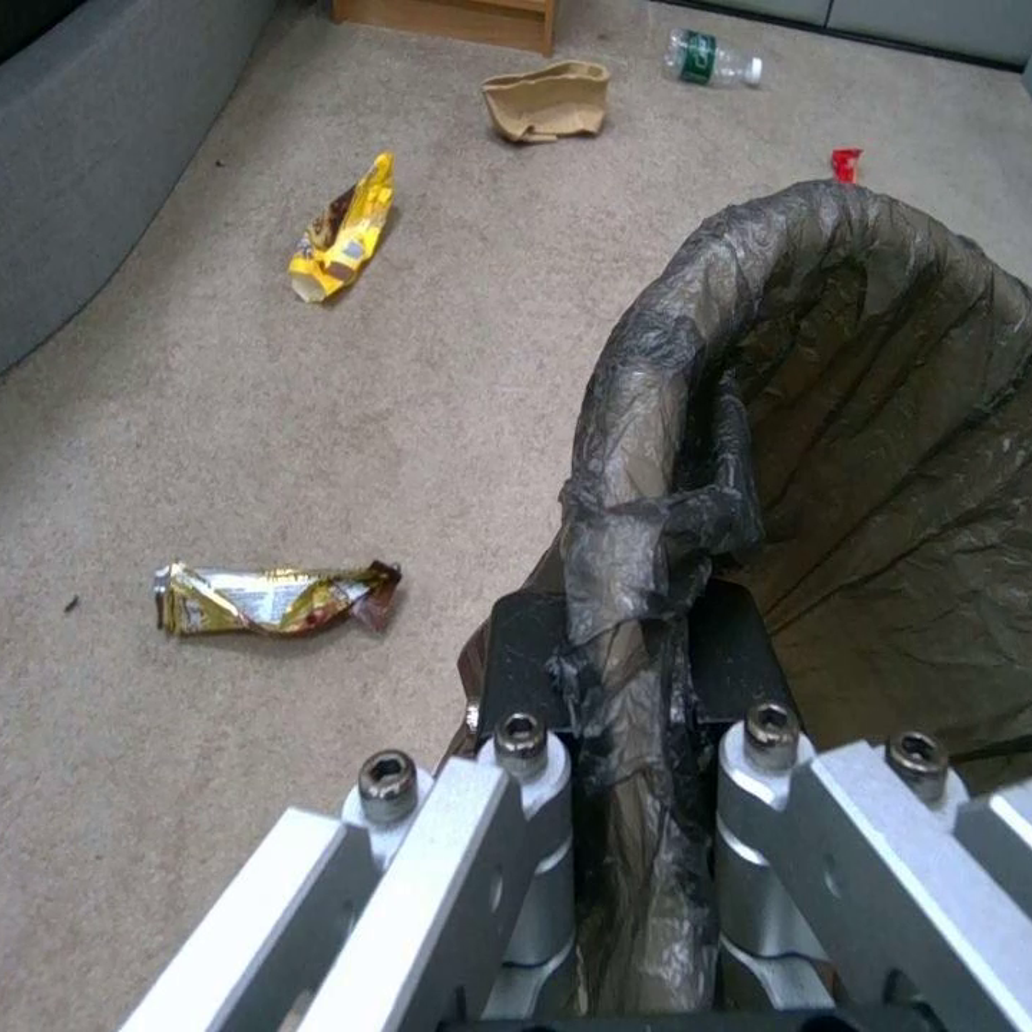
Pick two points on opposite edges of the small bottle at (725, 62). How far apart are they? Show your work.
Real span ~ 17.1 cm
Endpoints: (666, 52), (761, 69)
Apparent span = sqrt((761 - 666)**2 + (69 - 52)**2) = 97 px
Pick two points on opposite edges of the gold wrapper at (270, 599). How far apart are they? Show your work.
Real span ~ 18.1 cm
Endpoints: (155, 599), (392, 599)
Apparent span = 392 - 155 = 237 px
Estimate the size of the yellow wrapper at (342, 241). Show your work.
Real span ~ 15.7 cm
Endpoints: (296, 289), (392, 191)
Apparent span = sqrt((392 - 296)**2 + (289 - 191)**2) = 137 px
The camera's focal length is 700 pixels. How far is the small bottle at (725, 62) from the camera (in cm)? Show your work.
Depth = focal length * real span / apparent span = 700 * 17.1 / 97 = 123.4 cm
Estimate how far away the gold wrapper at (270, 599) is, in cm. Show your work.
Depth = focal length * real span / apparent span = 700 * 18.1 / 237 = 53.5 cm
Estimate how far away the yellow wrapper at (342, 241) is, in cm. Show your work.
Depth = focal length * real span / apparent span = 700 * 15.7 / 137 = 80.2 cm
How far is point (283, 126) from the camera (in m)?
0.977
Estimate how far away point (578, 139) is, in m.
1.048
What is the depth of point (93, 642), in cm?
53.5
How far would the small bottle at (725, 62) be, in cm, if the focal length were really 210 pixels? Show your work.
Depth = focal length * real span / apparent span = 210 * 17.1 / 97 = 37.0 cm
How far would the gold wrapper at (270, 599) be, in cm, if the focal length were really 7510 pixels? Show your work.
Depth = focal length * real span / apparent span = 7510 * 18.1 / 237 = 573.5 cm
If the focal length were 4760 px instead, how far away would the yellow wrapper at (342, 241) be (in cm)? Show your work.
Depth = focal length * real span / apparent span = 4760 * 15.7 / 137 = 545.5 cm
